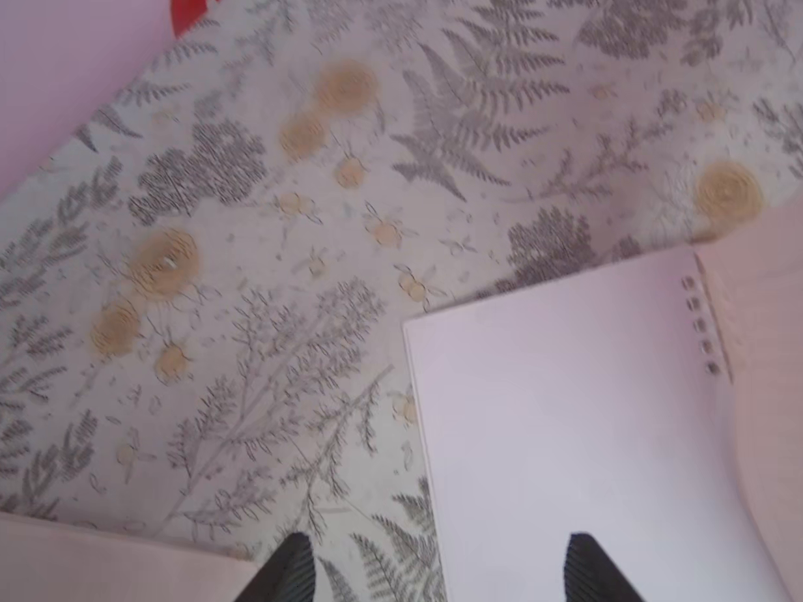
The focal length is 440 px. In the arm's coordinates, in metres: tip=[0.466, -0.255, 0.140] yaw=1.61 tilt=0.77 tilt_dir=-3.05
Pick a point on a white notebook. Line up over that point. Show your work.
White notebook: pixel (42, 599)
Going straight down, the gripper lands at: (461, 491)
Error right in the image ≈ -0.197 m
Error up in the image ≈ -0.045 m
Image right, in the arm's axes = (cos(yaw), sin(yaw)) = (cos(1.61), sin(1.61)) = (-0.039, 0.999)
Image up, in the arm's axes = (-sin(yaw), cos(yaw)) = (-0.999, -0.039)
Move = error right × image right + error up × image up = -0.197 × (-0.039, 0.999) + (-0.045) × (-0.999, -0.039) = (0.053, -0.195) m
Target = tip + move = (0.466, -0.255) + (0.053, -0.195) = (0.519, -0.450) m
Length of the move = √(0.053² + (-0.195)²) = 0.202 m
Lined up to begin with (within 0.02 m)? 0.202 ≥ 0.02, so no
